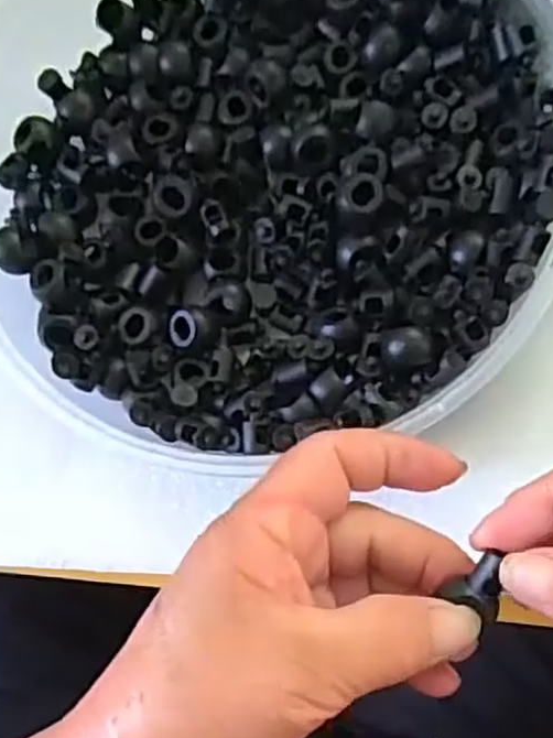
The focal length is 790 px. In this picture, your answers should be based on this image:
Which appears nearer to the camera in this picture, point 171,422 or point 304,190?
point 171,422

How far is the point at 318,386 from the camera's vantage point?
29.1 cm

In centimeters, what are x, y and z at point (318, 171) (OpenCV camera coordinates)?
(1.7, -7.3, 32.8)

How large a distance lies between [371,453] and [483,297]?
0.089 meters

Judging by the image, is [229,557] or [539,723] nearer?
[229,557]

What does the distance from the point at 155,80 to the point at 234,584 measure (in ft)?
0.799

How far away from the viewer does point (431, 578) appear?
0.714ft

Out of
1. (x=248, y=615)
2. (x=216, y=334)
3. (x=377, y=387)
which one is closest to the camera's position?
(x=248, y=615)

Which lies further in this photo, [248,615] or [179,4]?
[179,4]

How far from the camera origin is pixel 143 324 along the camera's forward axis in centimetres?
31.4

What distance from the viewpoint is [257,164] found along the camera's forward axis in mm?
350

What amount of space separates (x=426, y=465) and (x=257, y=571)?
5.9cm

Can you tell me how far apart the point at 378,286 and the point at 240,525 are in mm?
125

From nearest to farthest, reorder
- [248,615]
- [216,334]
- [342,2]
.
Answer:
[248,615] < [216,334] < [342,2]

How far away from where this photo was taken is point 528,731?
0.302 m

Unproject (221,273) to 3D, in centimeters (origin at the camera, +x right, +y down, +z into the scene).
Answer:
(-2.1, -3.5, 32.5)

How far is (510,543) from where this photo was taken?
205mm

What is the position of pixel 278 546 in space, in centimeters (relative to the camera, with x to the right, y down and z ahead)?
(0.1, 4.7, 20.5)

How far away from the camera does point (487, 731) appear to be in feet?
1.011

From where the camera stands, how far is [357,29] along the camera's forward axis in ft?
1.159

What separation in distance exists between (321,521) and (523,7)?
0.213 m

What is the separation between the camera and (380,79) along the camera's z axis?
1.109 feet

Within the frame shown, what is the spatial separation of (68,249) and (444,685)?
0.224 m
